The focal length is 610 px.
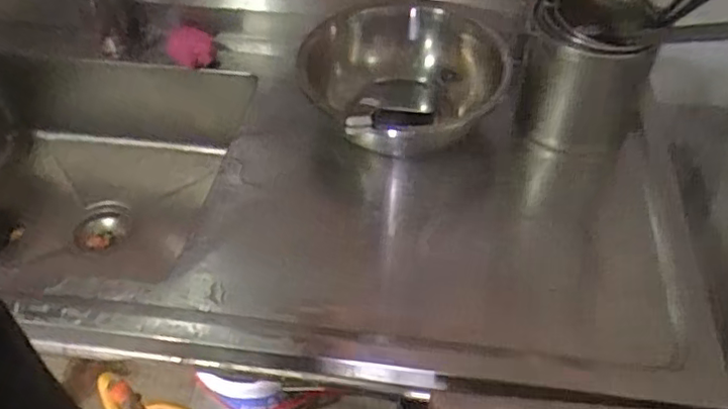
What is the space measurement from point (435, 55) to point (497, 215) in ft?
1.084

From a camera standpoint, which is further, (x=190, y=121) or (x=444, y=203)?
(x=190, y=121)

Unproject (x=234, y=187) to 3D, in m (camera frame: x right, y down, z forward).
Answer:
(-0.181, -0.025, 0.870)

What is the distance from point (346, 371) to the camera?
2.223 ft

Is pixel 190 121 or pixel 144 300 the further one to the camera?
pixel 190 121

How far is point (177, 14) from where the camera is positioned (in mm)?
1128

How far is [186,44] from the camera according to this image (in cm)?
112.6

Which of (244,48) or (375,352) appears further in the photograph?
(244,48)

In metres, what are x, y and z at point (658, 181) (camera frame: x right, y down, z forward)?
(0.611, -0.048, 1.237)

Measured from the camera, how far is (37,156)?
129.9 cm

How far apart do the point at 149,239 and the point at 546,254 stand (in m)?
0.888

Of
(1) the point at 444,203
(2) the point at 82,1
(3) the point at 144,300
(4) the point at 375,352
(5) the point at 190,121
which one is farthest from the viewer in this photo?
(5) the point at 190,121

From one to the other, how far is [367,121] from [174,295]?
308 mm

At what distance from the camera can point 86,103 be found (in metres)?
1.275

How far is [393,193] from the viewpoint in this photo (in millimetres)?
890

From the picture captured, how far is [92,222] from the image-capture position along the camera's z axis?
1143 millimetres

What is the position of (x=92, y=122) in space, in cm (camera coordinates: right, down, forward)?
(-55.1, -16.7, 126.9)

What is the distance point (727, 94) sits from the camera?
1.220m

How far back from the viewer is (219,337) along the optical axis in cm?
69.3

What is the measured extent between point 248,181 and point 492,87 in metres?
0.456

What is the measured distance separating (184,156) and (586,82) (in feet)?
2.502

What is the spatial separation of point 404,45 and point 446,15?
9.2cm

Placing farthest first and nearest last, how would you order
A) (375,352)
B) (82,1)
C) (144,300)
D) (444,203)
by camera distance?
1. (82,1)
2. (444,203)
3. (144,300)
4. (375,352)
